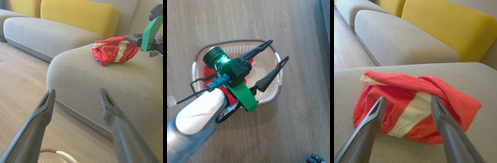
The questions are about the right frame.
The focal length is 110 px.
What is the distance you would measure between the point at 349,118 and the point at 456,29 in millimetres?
1006

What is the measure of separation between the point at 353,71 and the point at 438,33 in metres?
0.95

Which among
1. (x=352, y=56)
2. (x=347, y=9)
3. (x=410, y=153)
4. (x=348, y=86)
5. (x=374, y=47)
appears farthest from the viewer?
(x=347, y=9)

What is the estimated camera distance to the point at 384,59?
79.5 cm

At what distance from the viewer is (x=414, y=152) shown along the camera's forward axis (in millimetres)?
188

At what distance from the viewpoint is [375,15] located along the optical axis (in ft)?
3.46

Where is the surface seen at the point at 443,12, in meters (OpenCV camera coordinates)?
(0.249, -0.621, 1.008)

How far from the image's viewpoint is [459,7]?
905 millimetres

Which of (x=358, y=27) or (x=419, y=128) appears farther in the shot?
(x=358, y=27)

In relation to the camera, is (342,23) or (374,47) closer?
(374,47)

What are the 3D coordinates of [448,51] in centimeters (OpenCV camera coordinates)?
(22.3, -20.8, 78.5)

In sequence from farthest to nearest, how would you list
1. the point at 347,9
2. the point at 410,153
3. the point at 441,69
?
the point at 347,9 > the point at 441,69 > the point at 410,153

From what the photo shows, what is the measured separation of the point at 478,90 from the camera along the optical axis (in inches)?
17.20

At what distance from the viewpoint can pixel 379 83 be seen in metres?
0.16

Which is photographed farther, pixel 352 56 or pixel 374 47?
pixel 352 56

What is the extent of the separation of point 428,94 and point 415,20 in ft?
4.37

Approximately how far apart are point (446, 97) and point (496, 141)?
8.71 inches

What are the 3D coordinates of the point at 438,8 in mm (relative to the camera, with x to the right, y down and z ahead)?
(211, -679, 1044)

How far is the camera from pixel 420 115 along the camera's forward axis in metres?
0.15

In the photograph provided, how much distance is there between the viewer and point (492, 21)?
2.683 ft

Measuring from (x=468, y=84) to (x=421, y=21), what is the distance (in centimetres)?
102.5

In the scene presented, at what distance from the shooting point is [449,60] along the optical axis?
78.5 cm

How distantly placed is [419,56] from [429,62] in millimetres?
84
